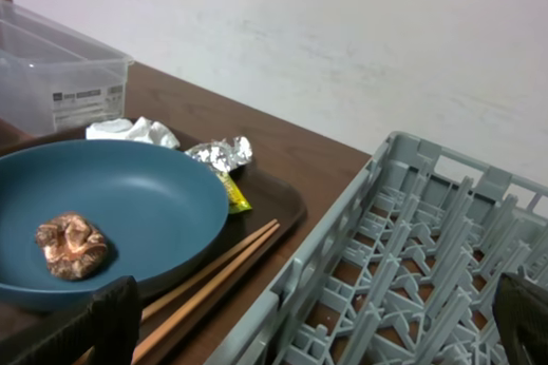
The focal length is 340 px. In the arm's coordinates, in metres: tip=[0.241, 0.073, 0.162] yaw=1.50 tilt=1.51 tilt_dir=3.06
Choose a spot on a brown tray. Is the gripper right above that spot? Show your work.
Brown tray: pixel (275, 199)
Where the gripper would land: below the picture
Offset right in the picture: about -0.022 m
Offset up in the picture: about 0.297 m
Picture right, in the arm's axes = (cos(yaw), sin(yaw)) = (cos(1.50), sin(1.50)) = (0.071, 0.997)
Picture up, in the arm's axes = (-sin(yaw), cos(yaw)) = (-0.997, 0.071)
Move = offset right * picture right + offset up * picture up = -0.022 * (0.071, 0.997) + 0.297 * (-0.997, 0.071) = (-0.298, -0.001) m
New position = tip + move = (0.241, 0.073) + (-0.298, -0.001) = (-0.057, 0.072) m
Length of the move = sqrt((-0.298)^2 + (-0.001)^2) = 0.298 m
Lined up (within 0.02 m)? 0.298 >= 0.02, so no
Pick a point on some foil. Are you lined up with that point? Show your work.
Foil: pixel (223, 155)
Where the gripper would land: below the picture
Offset right in the picture: about -0.098 m
Offset up in the picture: about 0.331 m
Picture right, in the arm's axes = (cos(yaw), sin(yaw)) = (cos(1.50), sin(1.50)) = (0.071, 0.997)
Picture up, in the arm's axes = (-sin(yaw), cos(yaw)) = (-0.997, 0.071)
Move = offset right * picture right + offset up * picture up = -0.098 * (0.071, 0.997) + 0.331 * (-0.997, 0.071) = (-0.337, -0.074) m
New position = tip + move = (0.241, 0.073) + (-0.337, -0.074) = (-0.096, -0.001) m
Length of the move = sqrt((-0.337)^2 + (-0.074)^2) = 0.345 m
Lined up (within 0.02 m)? 0.345 >= 0.02, so no
